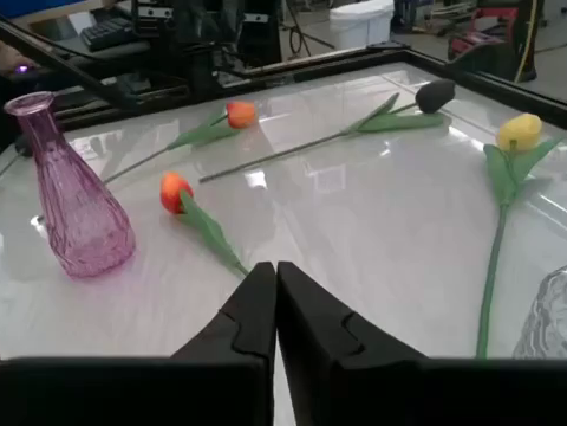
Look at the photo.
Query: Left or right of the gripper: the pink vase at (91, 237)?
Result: Left
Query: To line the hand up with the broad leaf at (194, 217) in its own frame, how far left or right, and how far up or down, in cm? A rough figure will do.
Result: Left: 5 centimetres / down: 7 centimetres
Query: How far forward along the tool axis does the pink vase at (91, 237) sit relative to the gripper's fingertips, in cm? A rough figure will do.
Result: About 19 centimetres
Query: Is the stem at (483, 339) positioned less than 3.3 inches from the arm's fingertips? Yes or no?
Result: No
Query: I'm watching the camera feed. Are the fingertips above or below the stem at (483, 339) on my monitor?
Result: Above
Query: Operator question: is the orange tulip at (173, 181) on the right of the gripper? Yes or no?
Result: No
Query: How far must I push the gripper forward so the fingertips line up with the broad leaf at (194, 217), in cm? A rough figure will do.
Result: About 23 centimetres
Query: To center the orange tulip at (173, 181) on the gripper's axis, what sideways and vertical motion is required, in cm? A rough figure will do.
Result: Left: 8 centimetres / down: 4 centimetres
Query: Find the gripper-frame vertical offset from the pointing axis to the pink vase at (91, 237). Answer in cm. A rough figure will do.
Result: Down: 7 centimetres
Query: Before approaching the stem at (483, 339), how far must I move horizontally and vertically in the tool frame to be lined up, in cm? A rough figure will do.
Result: Right: 13 centimetres / down: 9 centimetres
